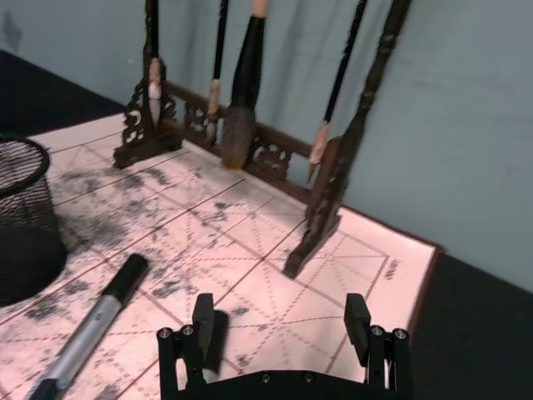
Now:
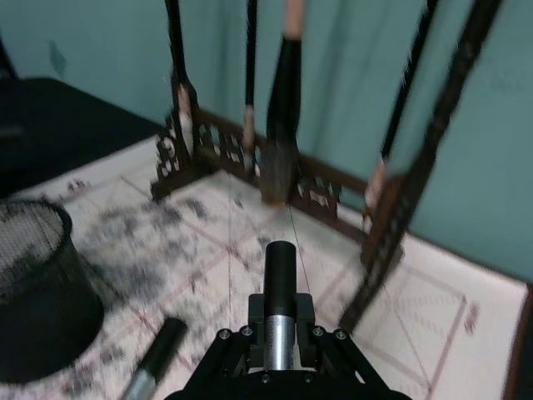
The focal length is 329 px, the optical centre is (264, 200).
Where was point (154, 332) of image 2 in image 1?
[117, 269]
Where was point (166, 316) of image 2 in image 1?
[129, 255]
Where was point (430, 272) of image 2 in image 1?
[361, 235]
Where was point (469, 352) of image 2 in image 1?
[387, 292]
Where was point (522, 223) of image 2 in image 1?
[434, 204]
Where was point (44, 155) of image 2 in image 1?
out of view
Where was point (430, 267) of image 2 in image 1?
[361, 233]
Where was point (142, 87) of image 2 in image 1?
[105, 71]
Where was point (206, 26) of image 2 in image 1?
[176, 17]
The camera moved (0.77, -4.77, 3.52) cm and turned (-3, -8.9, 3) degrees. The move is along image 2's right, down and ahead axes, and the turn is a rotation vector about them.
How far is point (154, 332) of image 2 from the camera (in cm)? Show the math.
In image 1: (117, 269)
Lens distortion: small
Without the rotation = (117, 269) rotated by (3, 8.9, -3) degrees = (179, 254)
Parallax in y = 254 - 332 = -78 px
Pixels from centre = 254 - 200 = 54 px
Depth = (focal length * move down - pixels from centre * move ahead) / parallax = (329 * (-4.77) - 54 * 3.52) / (-78) = (-1569.33 - 190.08) / (-78) = -1759.41 / (-78) = 22.6 cm
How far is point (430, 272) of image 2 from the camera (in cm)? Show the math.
In image 1: (361, 235)
Lens distortion: small
Without the rotation = (361, 235) rotated by (3, 8.9, -3) degrees = (421, 212)
Parallax in y = 212 - 272 = -60 px
Pixels from centre = 212 - 200 = 12 px
Depth = (focal length * move down - pixels from centre * move ahead) / parallax = (329 * (-4.77) - 12 * 3.52) / (-60) = (-1569.33 - 42.24) / (-60) = -1611.57 / (-60) = 26.9 cm
